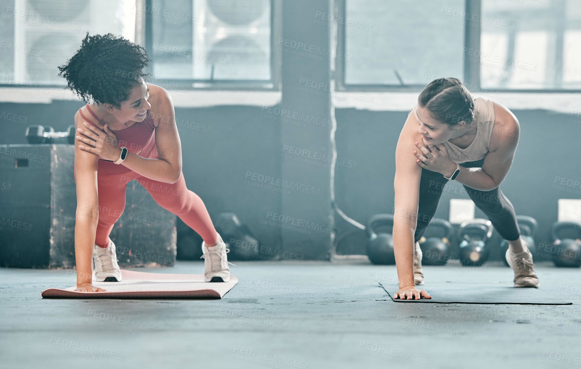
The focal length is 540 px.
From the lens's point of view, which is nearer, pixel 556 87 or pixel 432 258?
pixel 432 258

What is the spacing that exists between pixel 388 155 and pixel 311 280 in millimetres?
2223

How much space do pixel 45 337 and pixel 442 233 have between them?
3796 millimetres

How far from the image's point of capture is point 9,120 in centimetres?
495

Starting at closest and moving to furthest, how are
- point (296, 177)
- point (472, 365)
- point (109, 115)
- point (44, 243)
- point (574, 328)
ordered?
point (472, 365)
point (574, 328)
point (109, 115)
point (44, 243)
point (296, 177)

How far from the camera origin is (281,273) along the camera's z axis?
11.9 feet

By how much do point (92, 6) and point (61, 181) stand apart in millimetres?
2159

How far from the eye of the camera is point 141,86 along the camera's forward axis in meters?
2.12

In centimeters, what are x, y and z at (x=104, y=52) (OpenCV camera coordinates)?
(-74, -52, 212)

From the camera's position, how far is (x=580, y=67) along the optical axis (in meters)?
5.17

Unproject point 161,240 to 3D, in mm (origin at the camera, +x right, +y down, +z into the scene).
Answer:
(-967, 418, 4004)

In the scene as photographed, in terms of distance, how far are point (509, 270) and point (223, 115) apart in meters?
2.83

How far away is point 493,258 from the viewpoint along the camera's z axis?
490 centimetres

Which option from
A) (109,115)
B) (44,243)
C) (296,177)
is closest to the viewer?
(109,115)

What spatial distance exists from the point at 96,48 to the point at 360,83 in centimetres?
340

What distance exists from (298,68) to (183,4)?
1.33m

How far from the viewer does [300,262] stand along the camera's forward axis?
15.3ft

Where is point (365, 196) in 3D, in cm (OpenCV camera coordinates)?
(71, 11, 508)

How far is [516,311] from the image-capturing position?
192cm

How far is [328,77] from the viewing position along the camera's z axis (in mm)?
4812

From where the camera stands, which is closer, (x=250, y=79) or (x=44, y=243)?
(x=44, y=243)

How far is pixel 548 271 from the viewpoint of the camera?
4000 millimetres

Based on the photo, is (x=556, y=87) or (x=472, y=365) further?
(x=556, y=87)
